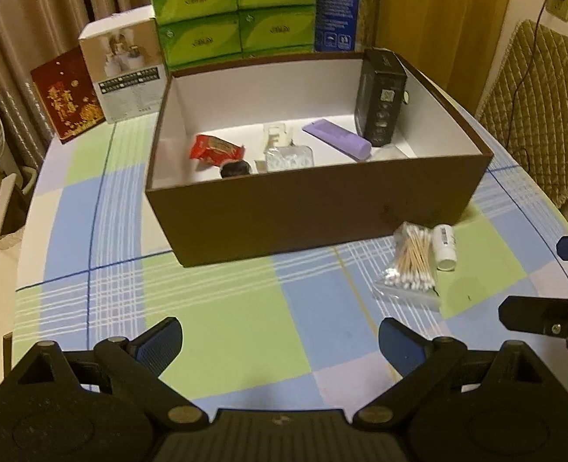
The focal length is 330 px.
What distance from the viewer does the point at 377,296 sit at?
0.32 meters

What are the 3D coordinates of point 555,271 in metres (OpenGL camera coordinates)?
(0.369, -0.050, -0.329)

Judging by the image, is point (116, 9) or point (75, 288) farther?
point (116, 9)

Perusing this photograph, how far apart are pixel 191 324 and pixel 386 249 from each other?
0.746 ft

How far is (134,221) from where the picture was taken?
1.274ft

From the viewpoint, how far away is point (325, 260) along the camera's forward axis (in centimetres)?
35.3

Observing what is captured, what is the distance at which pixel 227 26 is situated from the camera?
0.45 metres

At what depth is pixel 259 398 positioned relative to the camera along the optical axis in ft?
0.86

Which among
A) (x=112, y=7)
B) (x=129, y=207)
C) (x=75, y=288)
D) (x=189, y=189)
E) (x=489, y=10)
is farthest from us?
(x=112, y=7)

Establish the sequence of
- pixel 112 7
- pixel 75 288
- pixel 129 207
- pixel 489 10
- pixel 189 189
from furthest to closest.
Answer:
pixel 112 7 > pixel 489 10 > pixel 129 207 > pixel 75 288 > pixel 189 189

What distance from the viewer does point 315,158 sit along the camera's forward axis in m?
0.45

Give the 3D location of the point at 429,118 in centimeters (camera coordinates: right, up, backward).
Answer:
(19.3, 15.2, -38.9)

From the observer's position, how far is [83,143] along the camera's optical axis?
19.49 inches

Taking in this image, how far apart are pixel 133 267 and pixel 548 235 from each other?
0.56m

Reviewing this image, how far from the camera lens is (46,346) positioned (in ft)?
0.25

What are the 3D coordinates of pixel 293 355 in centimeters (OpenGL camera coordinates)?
(0.9, -11.5, -28.9)

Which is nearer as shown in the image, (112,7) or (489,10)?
(489,10)

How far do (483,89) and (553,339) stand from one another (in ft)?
3.30

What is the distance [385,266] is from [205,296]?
0.20 metres

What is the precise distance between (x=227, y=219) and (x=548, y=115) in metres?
0.93

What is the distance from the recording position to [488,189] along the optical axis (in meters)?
0.42

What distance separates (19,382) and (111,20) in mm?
577

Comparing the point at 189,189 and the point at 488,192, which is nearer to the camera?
the point at 189,189
